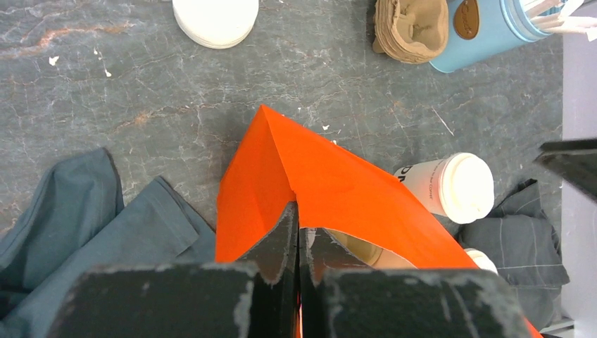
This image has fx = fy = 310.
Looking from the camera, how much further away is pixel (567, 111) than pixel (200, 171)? 0.333 m.
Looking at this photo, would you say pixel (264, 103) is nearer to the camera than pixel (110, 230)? Nope.
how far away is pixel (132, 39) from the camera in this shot 0.334 m.
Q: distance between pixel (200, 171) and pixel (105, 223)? 0.110 m.
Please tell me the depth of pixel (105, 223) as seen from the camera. 0.305 m.
